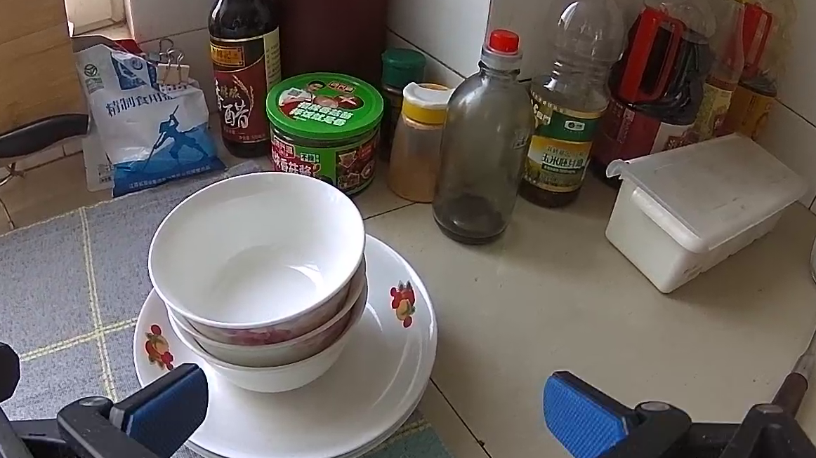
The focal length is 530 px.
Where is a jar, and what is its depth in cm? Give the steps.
Pixel: (416, 148)
Edges: (408, 199), (428, 83)
Size in the image = sqrt((428 - 408)^2 + (199 - 83)^2) = 118 px
Actual size: about 10.6 cm
Distance = focal length * actual size / size in the image = 530 * 10.6 / 118 = 47.6 cm
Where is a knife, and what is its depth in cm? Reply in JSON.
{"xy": [18, 142], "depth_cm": 40.0}
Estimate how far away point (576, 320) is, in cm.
38.0
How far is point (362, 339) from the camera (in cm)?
33.1
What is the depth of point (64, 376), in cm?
31.4
